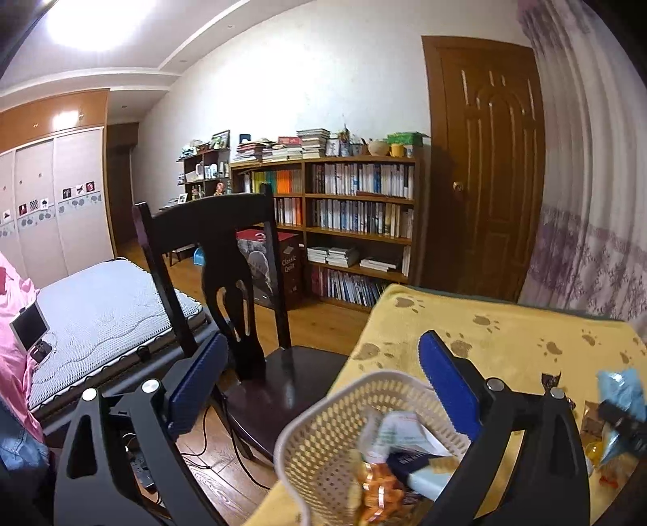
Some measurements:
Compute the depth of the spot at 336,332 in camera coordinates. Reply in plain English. Seen from the camera, the spot at 336,332 lies at a depth of 1.64 meters.
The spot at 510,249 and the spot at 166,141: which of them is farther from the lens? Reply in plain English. Comparing the spot at 166,141 and the spot at 510,249, the more distant object is the spot at 166,141.
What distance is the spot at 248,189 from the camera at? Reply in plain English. Seen from the camera, the spot at 248,189 lies at a depth of 2.19 meters.
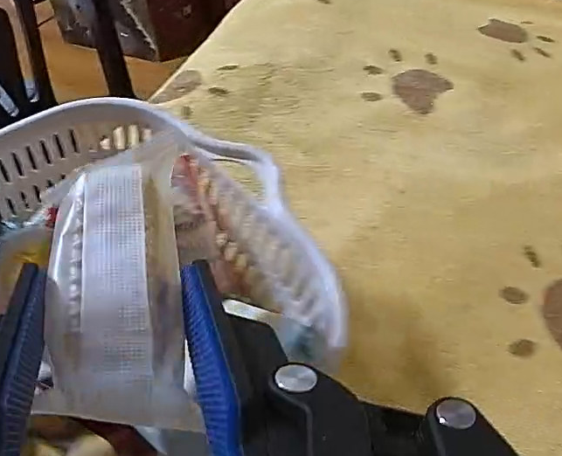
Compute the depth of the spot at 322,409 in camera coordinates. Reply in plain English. Seen from the camera, the spot at 322,409 lies at a depth of 0.08 meters.
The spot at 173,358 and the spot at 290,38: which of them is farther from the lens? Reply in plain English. Comparing the spot at 290,38 and the spot at 173,358, the more distant object is the spot at 290,38.
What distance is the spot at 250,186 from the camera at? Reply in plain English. Seen from the camera, the spot at 250,186 lies at a depth of 0.21 meters.
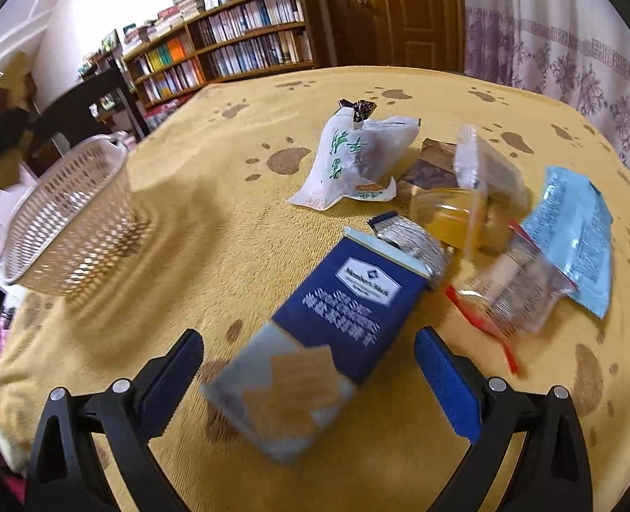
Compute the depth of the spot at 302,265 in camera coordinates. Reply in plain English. Seen from the camera, the spot at 302,265 lies at a depth of 0.16 meters.
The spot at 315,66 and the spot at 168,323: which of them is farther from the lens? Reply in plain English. Comparing the spot at 168,323 and the spot at 315,66, the more distant object is the spot at 315,66.
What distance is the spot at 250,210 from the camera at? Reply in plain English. Seen from the camera, the spot at 250,210 lies at a depth of 0.19 meters.
